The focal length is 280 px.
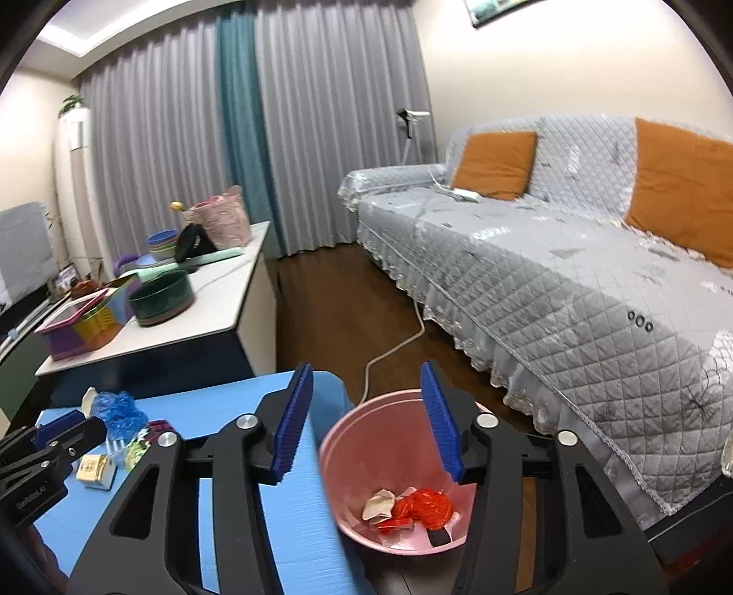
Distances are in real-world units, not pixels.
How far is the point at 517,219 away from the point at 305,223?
1.749 meters

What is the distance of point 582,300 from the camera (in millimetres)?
352

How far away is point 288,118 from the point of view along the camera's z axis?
5.805ft

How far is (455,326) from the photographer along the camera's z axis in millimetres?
793

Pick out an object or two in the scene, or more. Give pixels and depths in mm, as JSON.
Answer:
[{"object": "red wrapper", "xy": [424, 506], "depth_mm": 386}, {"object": "beige scrap", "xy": [378, 504], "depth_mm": 402}, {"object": "pink bin", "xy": [348, 467], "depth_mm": 378}]

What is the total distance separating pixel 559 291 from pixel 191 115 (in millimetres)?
2452

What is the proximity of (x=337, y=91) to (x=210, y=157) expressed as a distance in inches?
43.98

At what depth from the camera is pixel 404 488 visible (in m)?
0.466

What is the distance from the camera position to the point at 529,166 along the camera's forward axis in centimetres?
103.0

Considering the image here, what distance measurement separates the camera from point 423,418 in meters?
0.408

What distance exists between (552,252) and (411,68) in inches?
91.53

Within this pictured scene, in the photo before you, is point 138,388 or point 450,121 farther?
point 450,121

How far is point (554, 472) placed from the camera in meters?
0.055

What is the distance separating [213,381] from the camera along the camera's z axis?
0.399m

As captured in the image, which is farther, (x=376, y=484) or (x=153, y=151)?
(x=153, y=151)

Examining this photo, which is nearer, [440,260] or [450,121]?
[440,260]

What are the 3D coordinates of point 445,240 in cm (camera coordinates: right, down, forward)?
(22.2, -16.8, 75.6)

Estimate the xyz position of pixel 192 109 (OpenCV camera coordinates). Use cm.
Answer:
(-134.3, -147.3, 148.1)
